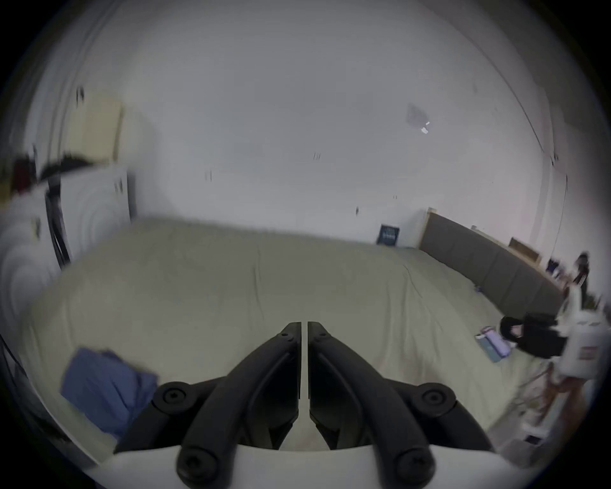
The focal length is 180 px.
distance from camera to the spot at pixel <399, 280> in mm?
745
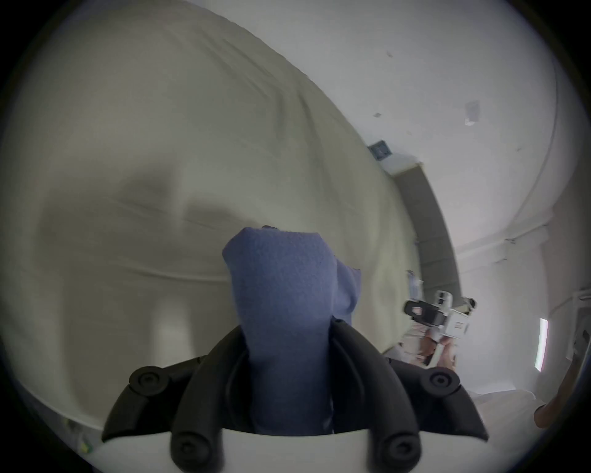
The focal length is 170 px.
distance from camera to the spot at pixel <436, 292> in mm?
883
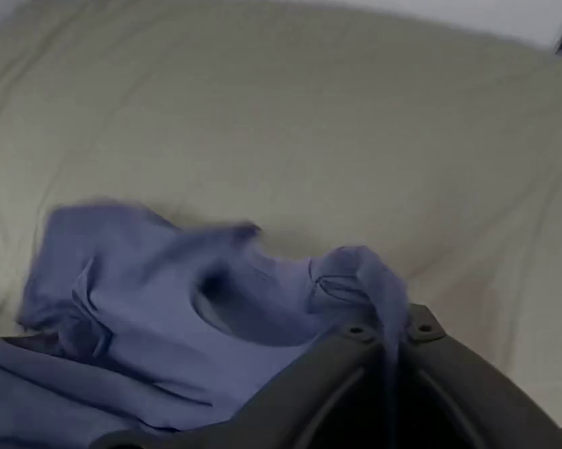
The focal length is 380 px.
distance from camera to the spot at pixel <458, 20> in mm?
739
